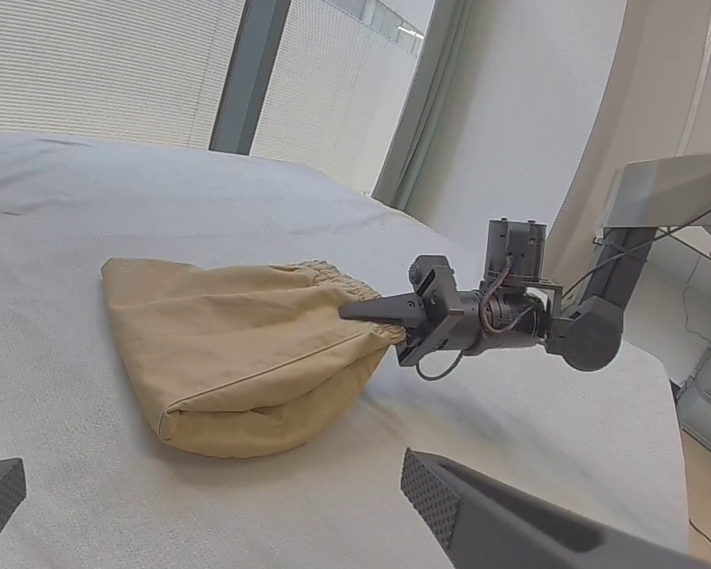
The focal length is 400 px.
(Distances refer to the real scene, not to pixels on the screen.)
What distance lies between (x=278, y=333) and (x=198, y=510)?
0.494 feet

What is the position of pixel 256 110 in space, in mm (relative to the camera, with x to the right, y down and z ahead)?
(-333, -640, 1379)

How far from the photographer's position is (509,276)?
0.400 m

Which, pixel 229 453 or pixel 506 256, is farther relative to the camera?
pixel 506 256

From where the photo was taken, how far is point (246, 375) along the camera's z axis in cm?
26.6

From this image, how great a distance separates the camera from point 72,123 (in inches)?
38.00

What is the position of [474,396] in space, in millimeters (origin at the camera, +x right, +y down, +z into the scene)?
(143, 130, 488)

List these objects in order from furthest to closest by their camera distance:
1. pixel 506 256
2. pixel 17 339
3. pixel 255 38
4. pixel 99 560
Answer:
pixel 255 38, pixel 506 256, pixel 17 339, pixel 99 560

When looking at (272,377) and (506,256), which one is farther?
(506,256)

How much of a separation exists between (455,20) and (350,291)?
1999 mm

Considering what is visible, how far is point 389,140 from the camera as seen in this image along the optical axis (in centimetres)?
215.6

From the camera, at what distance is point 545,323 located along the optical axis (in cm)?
42.3

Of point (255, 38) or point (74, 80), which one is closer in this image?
point (74, 80)

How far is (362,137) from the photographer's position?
6.530 feet

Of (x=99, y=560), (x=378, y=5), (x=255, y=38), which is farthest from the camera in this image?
(x=378, y=5)

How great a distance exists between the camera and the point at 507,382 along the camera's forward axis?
0.557 m

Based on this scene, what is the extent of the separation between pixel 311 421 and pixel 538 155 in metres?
1.977

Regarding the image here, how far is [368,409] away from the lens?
0.387 m

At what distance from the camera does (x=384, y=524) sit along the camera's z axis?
0.278 metres

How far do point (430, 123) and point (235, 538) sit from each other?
2.086 m

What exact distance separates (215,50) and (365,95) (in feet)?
2.644

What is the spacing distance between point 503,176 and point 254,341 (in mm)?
1954

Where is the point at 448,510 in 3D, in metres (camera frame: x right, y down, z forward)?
(0.022, 0.046, 0.083)
